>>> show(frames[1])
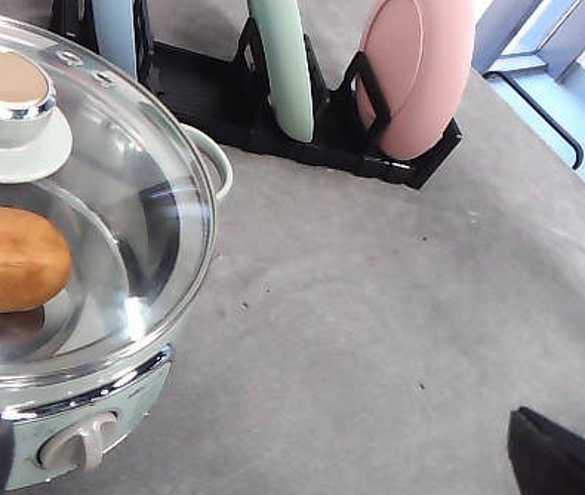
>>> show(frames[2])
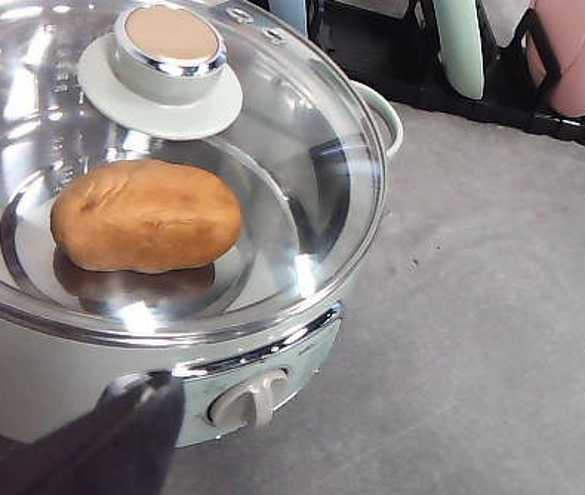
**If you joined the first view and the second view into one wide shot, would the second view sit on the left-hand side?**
yes

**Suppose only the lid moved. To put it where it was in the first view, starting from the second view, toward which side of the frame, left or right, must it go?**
left

